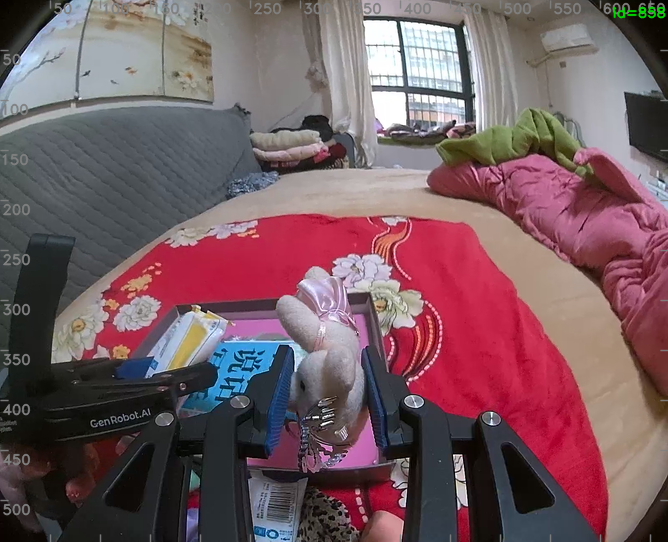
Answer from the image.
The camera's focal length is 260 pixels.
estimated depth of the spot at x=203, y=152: 107.3 cm.
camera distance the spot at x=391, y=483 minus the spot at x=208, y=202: -97.0 cm.
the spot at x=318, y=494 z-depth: 12.9 cm.
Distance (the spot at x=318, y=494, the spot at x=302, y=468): 7.4 cm.
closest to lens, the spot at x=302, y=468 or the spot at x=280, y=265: The spot at x=302, y=468.
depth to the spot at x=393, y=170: 147.9 cm.
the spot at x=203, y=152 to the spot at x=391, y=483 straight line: 142.3 cm.
